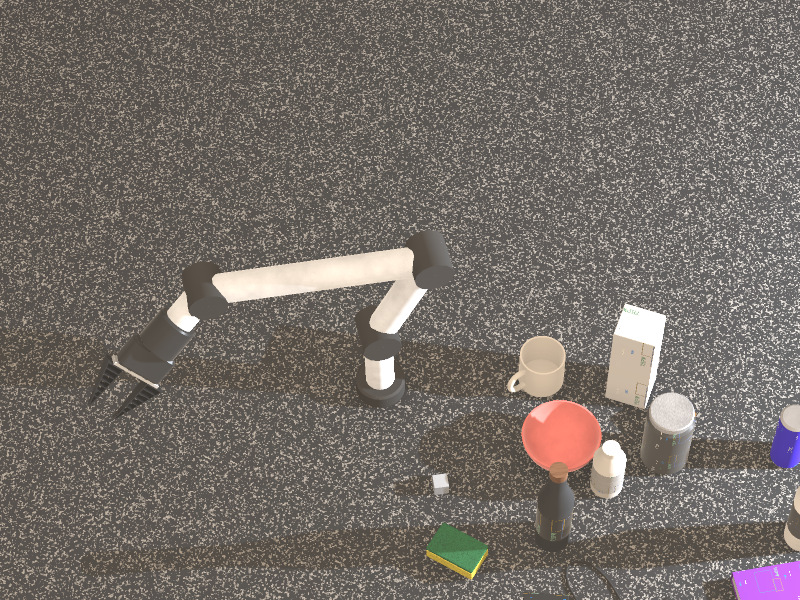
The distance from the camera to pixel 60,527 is 3.4 meters.
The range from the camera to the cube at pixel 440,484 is 3.4 meters.
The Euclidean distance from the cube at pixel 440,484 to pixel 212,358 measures 0.5 meters.
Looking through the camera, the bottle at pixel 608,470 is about 3.4 meters away.
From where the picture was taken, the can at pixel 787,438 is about 3.4 meters away.
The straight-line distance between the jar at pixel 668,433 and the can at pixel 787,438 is 0.2 meters.
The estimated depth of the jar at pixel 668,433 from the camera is 3.3 meters.
